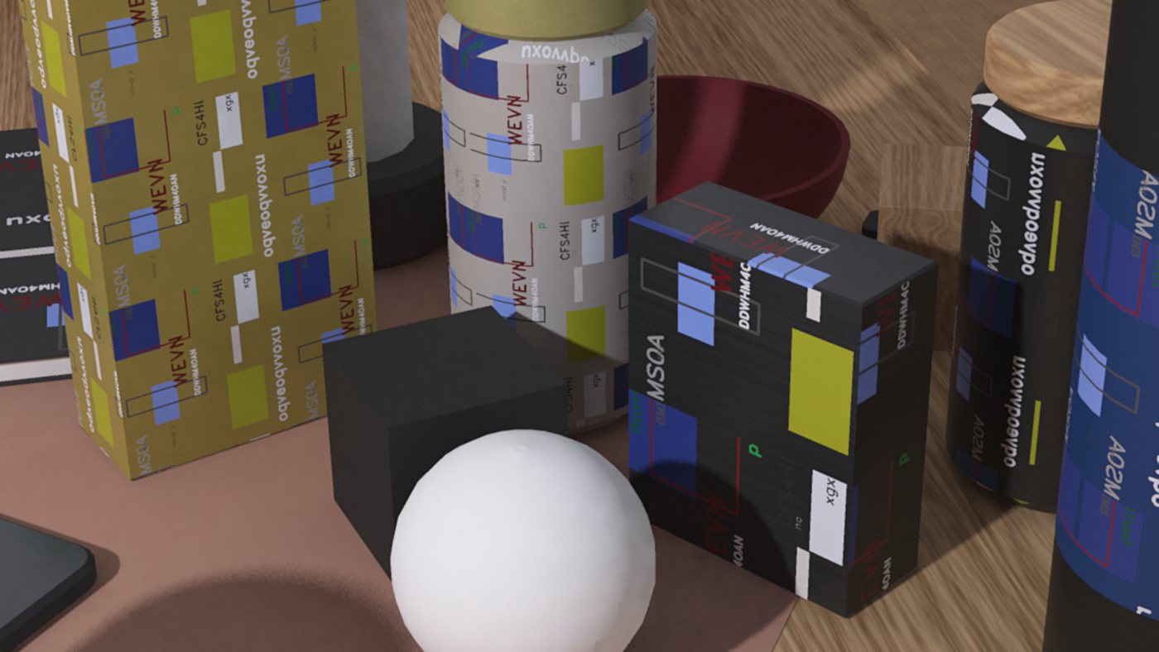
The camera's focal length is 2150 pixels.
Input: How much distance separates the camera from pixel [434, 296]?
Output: The distance between the lens and pixel [434, 296] is 745 millimetres.
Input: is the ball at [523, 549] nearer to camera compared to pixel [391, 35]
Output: yes
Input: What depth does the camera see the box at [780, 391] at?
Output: The camera sees the box at [780, 391] at a depth of 561 millimetres.
